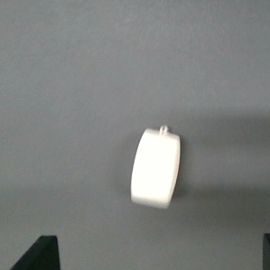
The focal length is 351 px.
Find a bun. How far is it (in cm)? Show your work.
Position in the image: (158, 167)
Edges: (132, 161), (179, 170)
Span in pixels = √((179 - 132)² + (170 - 161)²) = 48 px
True span ≈ 4.0 cm
Depth = focal length · true span / span in pixels = 351 · 4.0 / 48 = 29.2 cm
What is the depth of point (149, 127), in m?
0.322
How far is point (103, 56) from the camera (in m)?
0.313
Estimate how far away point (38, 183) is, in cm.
33.6
